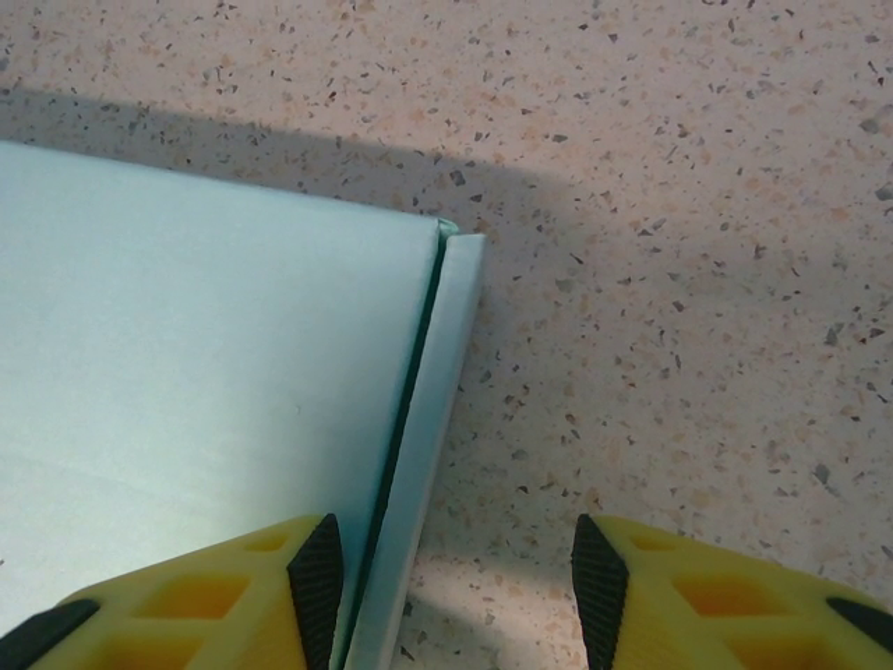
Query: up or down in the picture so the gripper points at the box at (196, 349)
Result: up
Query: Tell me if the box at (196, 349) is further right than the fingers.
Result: no
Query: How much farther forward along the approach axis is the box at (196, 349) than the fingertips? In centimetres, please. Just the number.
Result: 2.7
